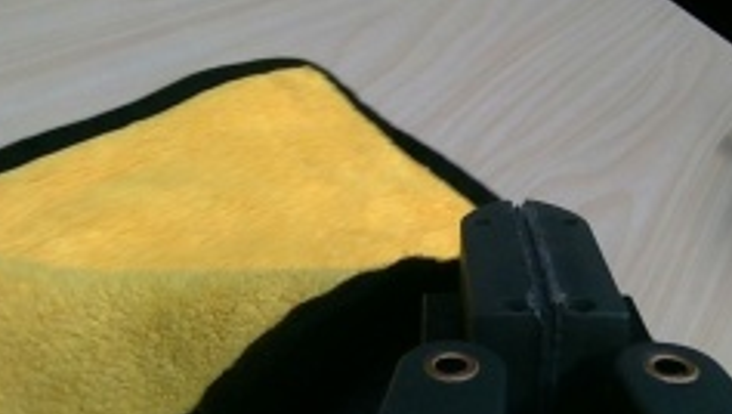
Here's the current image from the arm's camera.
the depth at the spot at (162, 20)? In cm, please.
Looks like 26.5 cm.
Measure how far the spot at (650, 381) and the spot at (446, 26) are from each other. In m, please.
I get 0.275 m.
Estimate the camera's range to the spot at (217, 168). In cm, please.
22.0 cm, roughly.
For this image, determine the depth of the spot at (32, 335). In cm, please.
Around 16.4 cm.
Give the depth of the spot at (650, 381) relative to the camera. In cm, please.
Close to 6.6 cm.
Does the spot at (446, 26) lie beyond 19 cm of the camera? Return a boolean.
true
